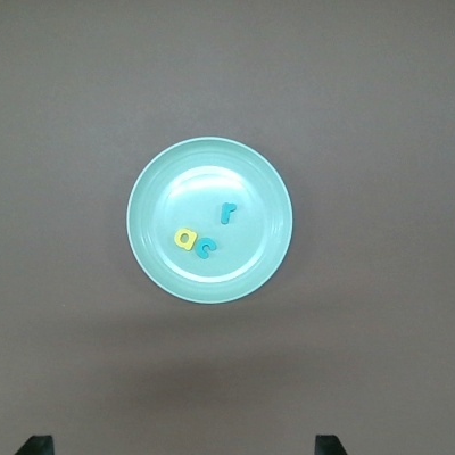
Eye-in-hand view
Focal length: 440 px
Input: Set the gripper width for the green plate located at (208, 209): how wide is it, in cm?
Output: 19.6 centimeters
